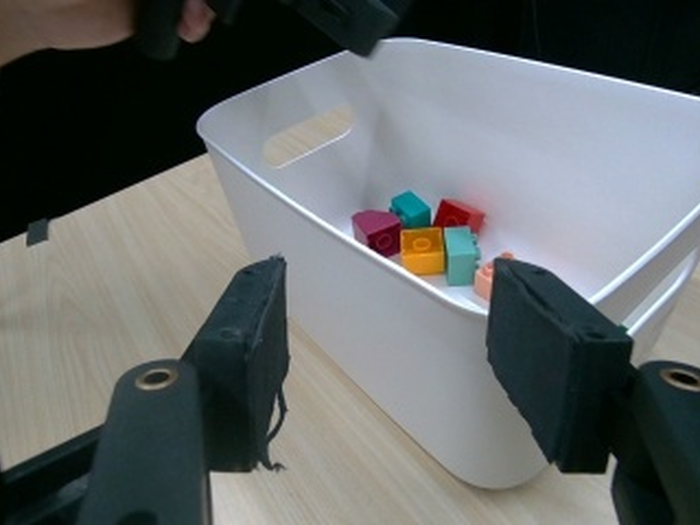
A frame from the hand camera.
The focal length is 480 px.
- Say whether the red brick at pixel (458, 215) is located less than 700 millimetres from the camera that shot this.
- yes
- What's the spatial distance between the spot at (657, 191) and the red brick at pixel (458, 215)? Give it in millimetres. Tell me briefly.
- About 139 millimetres, straight-line.
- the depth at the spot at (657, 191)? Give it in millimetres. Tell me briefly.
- Looks like 256 millimetres.
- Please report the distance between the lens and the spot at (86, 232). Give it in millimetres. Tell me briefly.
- Close to 492 millimetres.
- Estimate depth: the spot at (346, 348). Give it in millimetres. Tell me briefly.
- 270 millimetres.
